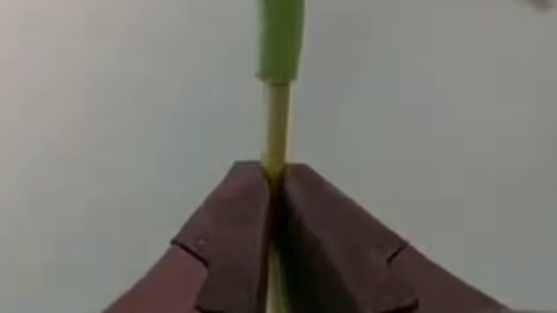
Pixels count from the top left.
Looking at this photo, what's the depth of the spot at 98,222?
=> 36.1 centimeters
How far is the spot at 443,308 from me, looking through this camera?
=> 6.5 centimeters
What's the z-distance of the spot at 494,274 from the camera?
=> 37.7 centimeters
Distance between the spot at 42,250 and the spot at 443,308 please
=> 32.0 centimeters
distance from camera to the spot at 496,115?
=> 43.4 centimeters
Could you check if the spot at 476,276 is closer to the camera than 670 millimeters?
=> yes
